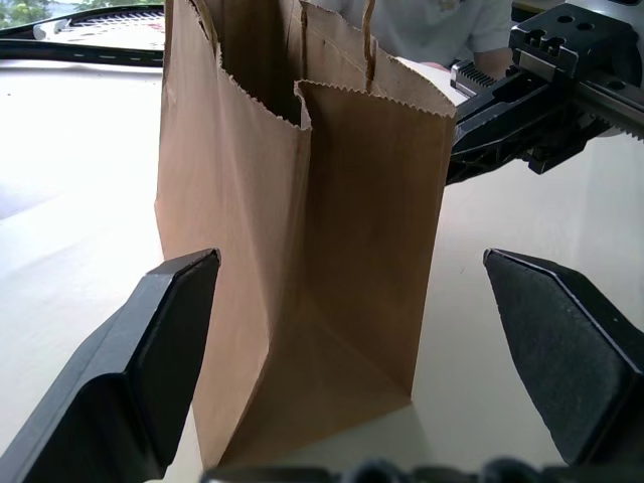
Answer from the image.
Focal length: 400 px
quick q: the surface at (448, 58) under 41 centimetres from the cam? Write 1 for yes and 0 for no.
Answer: 0
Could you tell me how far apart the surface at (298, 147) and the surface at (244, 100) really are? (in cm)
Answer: approximately 1.9 centimetres
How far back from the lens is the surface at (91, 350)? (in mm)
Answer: approximately 62 millimetres
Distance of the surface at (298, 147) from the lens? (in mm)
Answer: approximately 87 millimetres
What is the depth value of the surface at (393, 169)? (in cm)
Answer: approximately 11.2 centimetres
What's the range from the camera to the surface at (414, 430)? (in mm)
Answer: approximately 159 millimetres
